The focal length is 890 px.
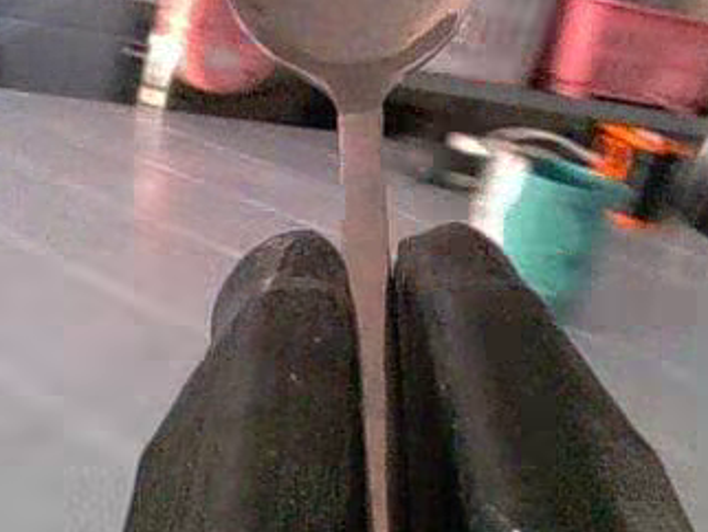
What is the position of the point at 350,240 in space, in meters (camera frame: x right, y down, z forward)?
(-0.001, -0.003, 0.104)

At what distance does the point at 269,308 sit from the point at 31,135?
0.738 metres

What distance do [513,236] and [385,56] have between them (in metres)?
0.449

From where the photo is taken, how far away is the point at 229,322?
3.09 inches

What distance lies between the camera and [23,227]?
21.11 inches

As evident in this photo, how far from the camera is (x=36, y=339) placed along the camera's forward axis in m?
0.406

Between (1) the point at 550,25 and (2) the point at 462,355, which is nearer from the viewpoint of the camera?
(2) the point at 462,355

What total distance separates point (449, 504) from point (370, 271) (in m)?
0.038

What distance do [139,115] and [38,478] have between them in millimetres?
638

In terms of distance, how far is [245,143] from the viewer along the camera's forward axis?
871 millimetres

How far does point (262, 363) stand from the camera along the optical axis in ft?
0.230

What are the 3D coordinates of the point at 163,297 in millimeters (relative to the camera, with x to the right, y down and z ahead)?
(-105, 17, 484)

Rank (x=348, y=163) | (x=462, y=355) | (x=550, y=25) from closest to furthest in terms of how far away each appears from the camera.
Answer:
(x=462, y=355), (x=348, y=163), (x=550, y=25)

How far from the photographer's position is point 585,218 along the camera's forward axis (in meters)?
0.536

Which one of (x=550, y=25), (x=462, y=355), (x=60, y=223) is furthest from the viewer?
(x=550, y=25)

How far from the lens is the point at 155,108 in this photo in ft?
3.055

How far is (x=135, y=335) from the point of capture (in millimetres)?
434

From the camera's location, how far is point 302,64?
12.4 cm

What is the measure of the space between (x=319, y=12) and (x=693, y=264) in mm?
782

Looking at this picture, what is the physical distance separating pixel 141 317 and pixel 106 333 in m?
0.028

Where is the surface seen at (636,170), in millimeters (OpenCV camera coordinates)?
(281, -97, 910)

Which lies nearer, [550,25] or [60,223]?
[60,223]
